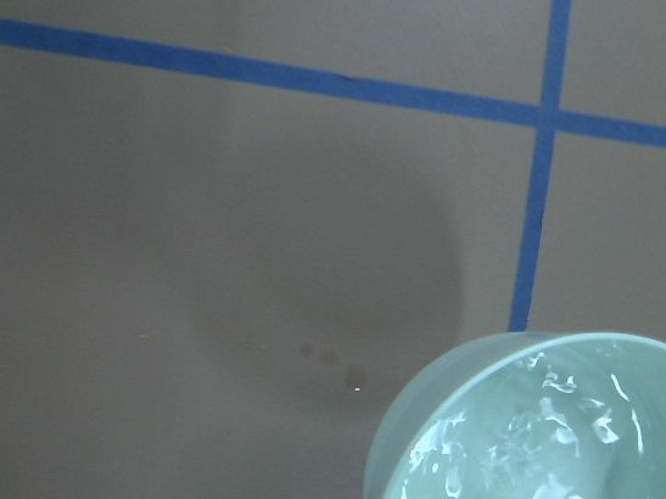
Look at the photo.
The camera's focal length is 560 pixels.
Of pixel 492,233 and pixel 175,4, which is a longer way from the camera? Pixel 492,233
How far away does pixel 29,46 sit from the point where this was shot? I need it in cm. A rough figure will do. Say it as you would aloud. Twenty-two centimetres
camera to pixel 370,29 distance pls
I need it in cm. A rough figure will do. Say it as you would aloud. Twenty-four centimetres
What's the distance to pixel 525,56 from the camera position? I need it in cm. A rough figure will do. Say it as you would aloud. Twenty-six centimetres
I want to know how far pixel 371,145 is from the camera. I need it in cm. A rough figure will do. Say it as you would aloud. Twenty-five centimetres
